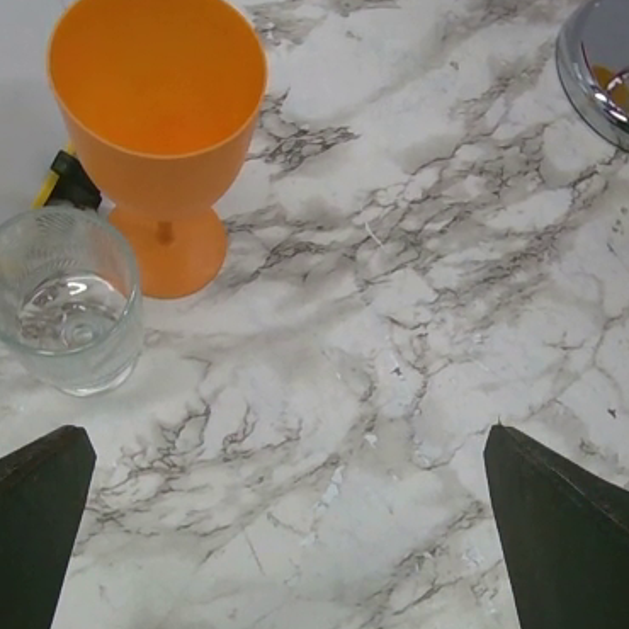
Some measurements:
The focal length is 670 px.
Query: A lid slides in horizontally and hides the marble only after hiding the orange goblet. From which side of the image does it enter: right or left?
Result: left
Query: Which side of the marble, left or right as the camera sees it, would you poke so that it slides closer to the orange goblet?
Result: right
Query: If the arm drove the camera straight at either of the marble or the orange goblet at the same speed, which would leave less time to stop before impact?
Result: the orange goblet
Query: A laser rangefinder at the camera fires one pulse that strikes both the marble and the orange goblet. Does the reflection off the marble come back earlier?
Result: no
